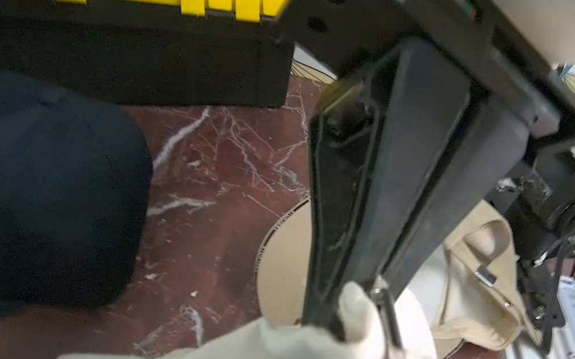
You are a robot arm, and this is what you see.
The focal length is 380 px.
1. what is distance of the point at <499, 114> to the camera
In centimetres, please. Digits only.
9.5
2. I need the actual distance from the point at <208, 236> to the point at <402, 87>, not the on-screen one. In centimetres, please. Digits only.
33.8
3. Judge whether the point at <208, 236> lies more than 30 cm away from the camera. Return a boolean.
True
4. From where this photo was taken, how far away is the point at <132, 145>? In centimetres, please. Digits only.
34.1
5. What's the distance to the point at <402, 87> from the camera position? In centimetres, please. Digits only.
9.0
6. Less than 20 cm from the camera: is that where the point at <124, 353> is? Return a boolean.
False
